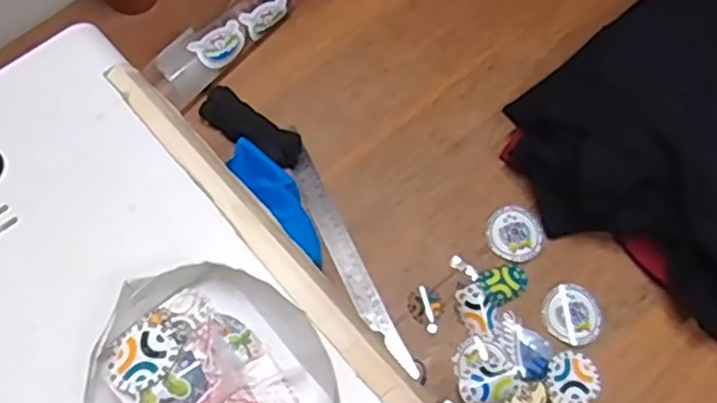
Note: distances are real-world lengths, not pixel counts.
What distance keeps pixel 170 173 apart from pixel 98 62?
0.467ft

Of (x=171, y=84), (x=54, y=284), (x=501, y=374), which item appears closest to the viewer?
(x=54, y=284)

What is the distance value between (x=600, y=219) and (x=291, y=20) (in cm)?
44.9

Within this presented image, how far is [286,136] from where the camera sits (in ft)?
2.59

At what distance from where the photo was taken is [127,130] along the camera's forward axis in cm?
63.1

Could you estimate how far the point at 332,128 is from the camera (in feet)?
2.73

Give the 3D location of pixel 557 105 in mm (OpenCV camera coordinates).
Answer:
(216, -104, 760)

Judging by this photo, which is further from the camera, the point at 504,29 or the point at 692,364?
the point at 504,29

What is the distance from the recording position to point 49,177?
61.5cm

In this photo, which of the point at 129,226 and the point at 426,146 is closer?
the point at 129,226

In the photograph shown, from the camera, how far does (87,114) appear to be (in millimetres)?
642

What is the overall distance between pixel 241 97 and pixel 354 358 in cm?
39.5

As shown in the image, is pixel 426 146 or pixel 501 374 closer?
pixel 501 374

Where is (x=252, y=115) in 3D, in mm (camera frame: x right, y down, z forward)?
(-125, -101, 825)

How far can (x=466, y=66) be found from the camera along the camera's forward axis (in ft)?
2.86

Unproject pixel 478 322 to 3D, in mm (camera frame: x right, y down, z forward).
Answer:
(124, 125, 726)

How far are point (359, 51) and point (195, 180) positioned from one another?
0.34 meters

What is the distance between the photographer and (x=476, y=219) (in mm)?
786

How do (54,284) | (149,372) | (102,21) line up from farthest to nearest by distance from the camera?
(102,21), (54,284), (149,372)

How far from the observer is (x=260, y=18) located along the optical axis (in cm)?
85.1

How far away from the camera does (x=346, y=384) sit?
54.6 cm

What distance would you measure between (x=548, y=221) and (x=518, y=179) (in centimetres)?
5.7

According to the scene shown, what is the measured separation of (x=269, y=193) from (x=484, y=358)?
285 mm
